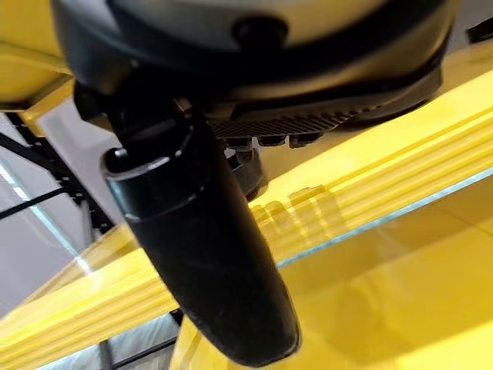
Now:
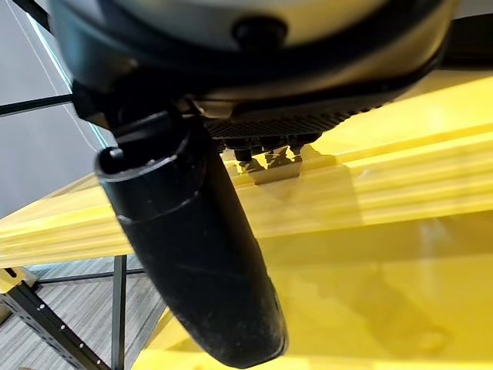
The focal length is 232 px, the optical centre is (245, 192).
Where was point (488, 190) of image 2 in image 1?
[355, 213]
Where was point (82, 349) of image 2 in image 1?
out of view
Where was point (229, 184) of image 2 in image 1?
on the gripper
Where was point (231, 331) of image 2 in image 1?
on the gripper
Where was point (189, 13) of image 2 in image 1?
on the gripper
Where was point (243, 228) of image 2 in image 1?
on the gripper
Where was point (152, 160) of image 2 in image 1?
on the gripper
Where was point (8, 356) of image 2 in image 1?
out of view
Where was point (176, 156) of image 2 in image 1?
on the gripper
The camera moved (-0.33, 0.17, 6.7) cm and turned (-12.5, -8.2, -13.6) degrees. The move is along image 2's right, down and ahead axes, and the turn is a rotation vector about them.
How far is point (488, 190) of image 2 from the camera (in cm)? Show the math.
In image 1: (355, 213)
Lens distortion: small
Without the rotation = (355, 213) rotated by (12.5, 8.2, 13.6) degrees = (395, 194)
Parallax in x = 395 - 488 = -93 px
Pixels from centre = 395 - 245 = 150 px
Depth = (focal length * move right - pixels from centre * move ahead) / parallax = (232 * (-0.33) - 150 * 6.7) / (-93) = (-76.56 - 1005) / (-93) = -1081.56 / (-93) = 11.6 cm
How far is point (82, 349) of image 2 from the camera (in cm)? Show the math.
In image 1: out of view, so can't triangulate
Depth by eye ~ 47.5 cm
